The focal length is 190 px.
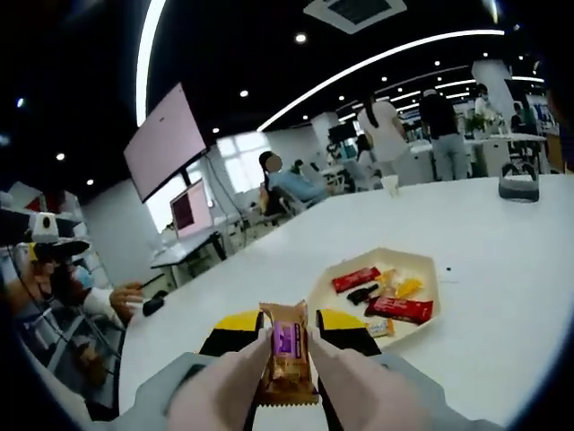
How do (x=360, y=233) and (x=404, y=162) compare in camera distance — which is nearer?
(x=360, y=233)

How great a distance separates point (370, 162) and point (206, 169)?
4.033 m

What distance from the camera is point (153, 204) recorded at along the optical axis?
3595mm

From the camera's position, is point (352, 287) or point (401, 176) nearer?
point (352, 287)

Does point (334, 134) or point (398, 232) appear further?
point (334, 134)

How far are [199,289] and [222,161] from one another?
487.6 centimetres

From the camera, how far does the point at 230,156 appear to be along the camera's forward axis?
487.6 centimetres

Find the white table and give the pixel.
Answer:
[502,269]

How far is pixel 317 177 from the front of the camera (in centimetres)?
287.6

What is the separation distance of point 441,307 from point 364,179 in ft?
6.674

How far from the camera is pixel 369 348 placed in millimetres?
63

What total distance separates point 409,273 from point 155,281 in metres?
4.756

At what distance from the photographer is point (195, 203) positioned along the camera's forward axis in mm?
806

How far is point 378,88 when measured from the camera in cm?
423.5

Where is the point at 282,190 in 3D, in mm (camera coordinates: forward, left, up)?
(1931, 84, 325)

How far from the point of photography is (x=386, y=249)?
31.2 centimetres

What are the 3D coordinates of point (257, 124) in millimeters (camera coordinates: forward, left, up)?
(5147, 981, 2968)

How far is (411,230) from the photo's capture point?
0.397 metres
